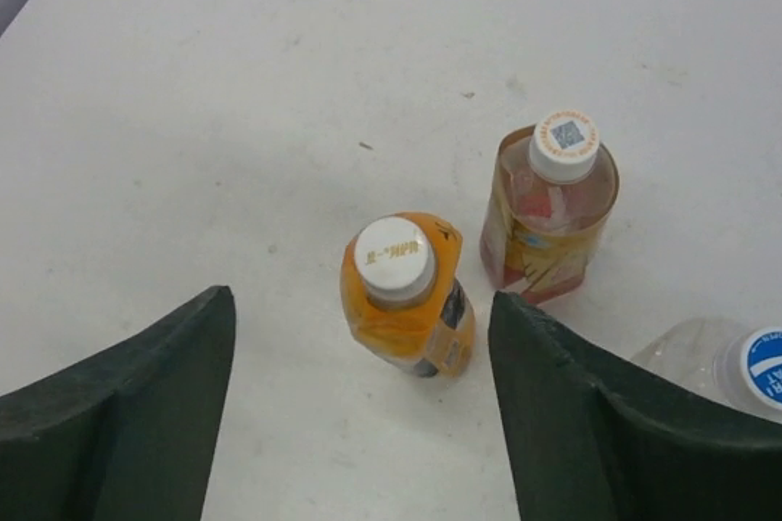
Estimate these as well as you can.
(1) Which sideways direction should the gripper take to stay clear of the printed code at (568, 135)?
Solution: Left.
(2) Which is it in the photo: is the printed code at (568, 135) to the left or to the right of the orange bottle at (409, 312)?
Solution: Right.
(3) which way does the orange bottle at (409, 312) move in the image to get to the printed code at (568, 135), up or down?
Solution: Up.
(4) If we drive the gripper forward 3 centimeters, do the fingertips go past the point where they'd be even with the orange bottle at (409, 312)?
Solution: No.
